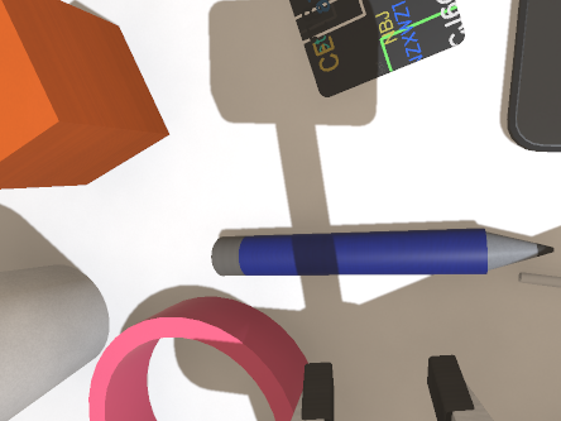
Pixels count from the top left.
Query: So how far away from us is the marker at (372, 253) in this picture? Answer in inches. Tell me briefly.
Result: 5.1 inches.
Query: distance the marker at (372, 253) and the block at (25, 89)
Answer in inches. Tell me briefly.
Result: Roughly 4.6 inches in a straight line.
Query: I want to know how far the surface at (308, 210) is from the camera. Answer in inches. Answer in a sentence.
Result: It's roughly 6.1 inches from the lens.
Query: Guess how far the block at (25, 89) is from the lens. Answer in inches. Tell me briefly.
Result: About 5.3 inches.
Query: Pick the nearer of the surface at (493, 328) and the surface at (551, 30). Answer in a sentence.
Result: The surface at (551, 30) is closer to the camera.
